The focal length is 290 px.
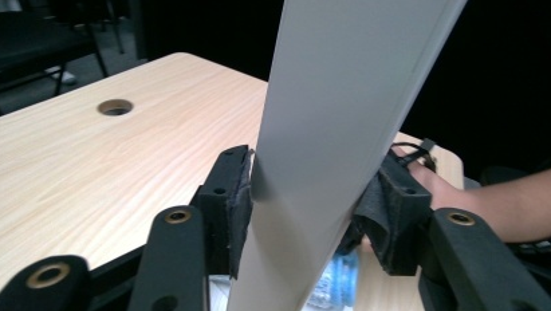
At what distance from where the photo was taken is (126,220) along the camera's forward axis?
0.962 feet

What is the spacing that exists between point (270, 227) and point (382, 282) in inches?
8.98

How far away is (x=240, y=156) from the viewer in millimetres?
99

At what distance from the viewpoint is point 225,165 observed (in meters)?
0.092

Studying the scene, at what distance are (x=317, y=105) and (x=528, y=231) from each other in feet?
1.015

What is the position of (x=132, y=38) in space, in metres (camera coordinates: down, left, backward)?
(-0.867, 1.059, -2.129)

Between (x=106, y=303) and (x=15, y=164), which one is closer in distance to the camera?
(x=106, y=303)

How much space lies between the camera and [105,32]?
2.153 meters

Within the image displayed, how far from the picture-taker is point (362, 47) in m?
0.069

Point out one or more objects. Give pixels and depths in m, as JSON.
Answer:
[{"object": "white post", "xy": [335, 115], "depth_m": 0.078}]

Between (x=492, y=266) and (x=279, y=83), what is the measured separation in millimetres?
65

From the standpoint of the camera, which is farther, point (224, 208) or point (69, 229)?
point (69, 229)

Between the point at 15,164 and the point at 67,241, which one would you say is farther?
the point at 15,164

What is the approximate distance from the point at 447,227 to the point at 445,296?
0.016 meters

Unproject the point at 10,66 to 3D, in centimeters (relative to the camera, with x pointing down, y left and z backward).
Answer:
(-28.0, 83.3, -90.7)

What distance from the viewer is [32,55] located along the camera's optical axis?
3.152 feet

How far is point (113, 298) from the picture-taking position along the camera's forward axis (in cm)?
6.0

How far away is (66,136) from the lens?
0.376 metres
